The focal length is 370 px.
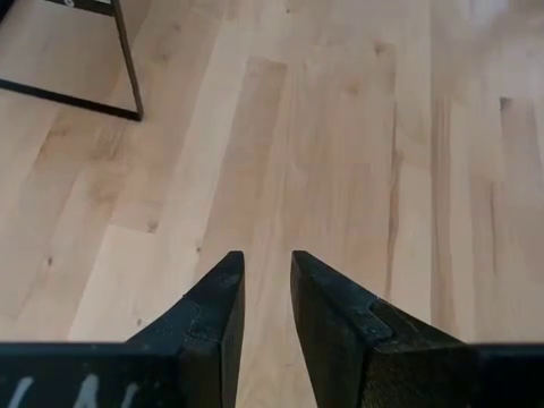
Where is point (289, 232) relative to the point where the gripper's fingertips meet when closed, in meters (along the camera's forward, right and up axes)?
(0.269, 0.017, -0.010)

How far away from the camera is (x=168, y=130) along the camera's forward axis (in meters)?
0.399

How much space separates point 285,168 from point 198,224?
0.377 feet

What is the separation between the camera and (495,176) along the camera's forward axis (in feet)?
1.507

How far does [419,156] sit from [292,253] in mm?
377

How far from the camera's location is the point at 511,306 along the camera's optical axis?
0.396 meters

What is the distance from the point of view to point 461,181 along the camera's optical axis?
447mm

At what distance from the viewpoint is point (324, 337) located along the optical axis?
0.079 metres

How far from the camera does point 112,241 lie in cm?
33.9

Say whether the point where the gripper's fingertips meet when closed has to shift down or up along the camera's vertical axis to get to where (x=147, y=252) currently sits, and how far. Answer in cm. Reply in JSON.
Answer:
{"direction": "down", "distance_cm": 2.6}

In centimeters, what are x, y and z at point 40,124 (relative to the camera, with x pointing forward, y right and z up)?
(37.2, -24.9, 8.6)

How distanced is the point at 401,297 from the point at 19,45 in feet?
1.675

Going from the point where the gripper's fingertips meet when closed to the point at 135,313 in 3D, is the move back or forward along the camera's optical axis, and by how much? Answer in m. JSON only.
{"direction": "forward", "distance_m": 0.209}

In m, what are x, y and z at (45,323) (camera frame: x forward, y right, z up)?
(0.300, -0.197, -0.104)

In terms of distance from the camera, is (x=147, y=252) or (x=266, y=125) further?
(x=266, y=125)

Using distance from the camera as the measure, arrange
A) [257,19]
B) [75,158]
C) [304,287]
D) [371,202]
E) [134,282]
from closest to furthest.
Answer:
[304,287], [134,282], [75,158], [371,202], [257,19]

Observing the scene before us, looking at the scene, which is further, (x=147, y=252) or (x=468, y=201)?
(x=468, y=201)

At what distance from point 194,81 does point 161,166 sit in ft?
0.395

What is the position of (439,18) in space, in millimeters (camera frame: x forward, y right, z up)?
(553, 240, 269)

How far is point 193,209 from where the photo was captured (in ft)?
1.209

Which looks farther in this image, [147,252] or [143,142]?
[143,142]

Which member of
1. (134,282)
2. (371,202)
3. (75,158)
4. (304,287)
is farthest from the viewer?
(371,202)

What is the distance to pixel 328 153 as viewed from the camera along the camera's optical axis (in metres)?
0.426

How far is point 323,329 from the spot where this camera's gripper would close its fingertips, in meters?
0.033

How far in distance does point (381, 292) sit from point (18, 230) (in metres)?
0.357

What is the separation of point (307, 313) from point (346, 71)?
44.6 cm

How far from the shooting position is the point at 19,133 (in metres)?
0.363
